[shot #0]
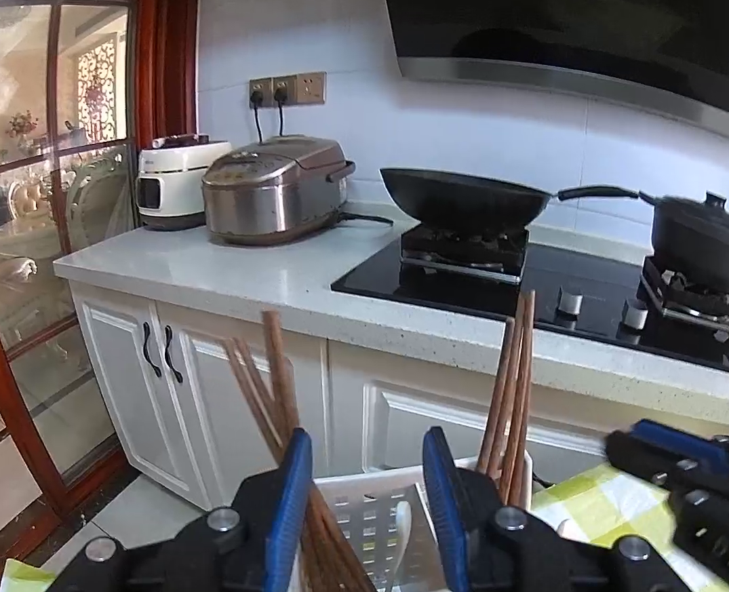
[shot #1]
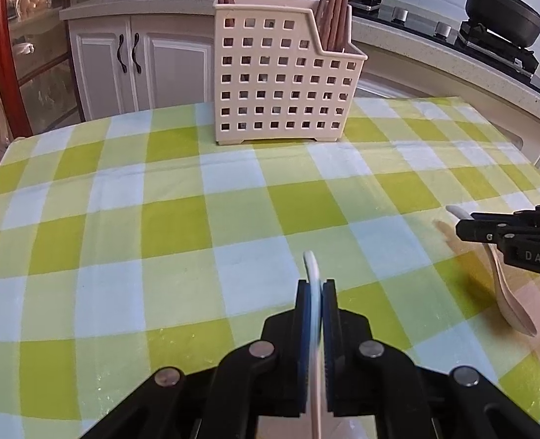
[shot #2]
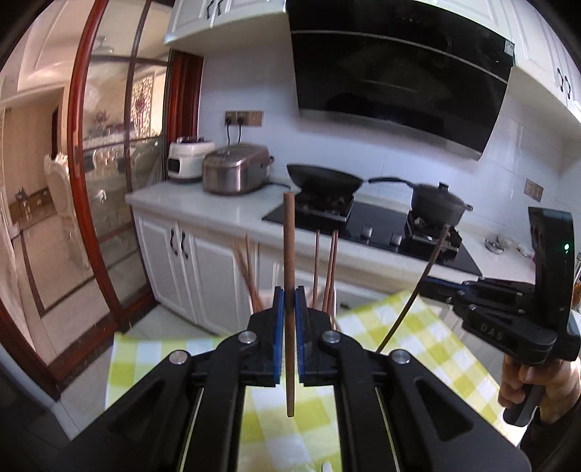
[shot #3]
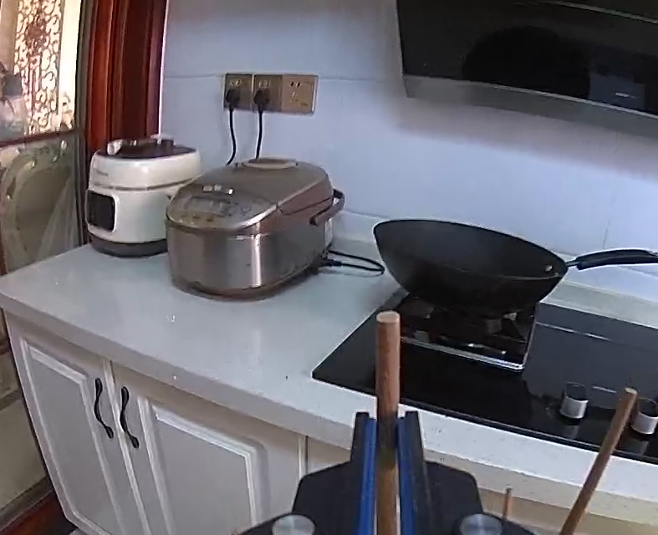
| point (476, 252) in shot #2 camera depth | 69.3 cm. |
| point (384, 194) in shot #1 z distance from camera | 28.2 cm. |
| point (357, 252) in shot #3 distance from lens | 117.0 cm. |
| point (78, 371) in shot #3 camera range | 86.9 cm. |
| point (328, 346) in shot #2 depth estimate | 7.4 cm. |
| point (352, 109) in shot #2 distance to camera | 83.1 cm. |
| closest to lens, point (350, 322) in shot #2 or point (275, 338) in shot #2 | Point (275, 338) in shot #2. |
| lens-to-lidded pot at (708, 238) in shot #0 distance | 49.0 cm. |
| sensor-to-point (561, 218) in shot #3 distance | 97.0 cm. |
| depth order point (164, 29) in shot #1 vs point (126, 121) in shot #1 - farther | Point (164, 29) in shot #1. |
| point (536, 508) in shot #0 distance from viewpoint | 35.1 cm. |
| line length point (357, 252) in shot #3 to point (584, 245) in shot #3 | 49.9 cm. |
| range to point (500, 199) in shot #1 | 29.6 cm. |
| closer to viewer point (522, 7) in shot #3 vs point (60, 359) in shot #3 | Point (522, 7) in shot #3. |
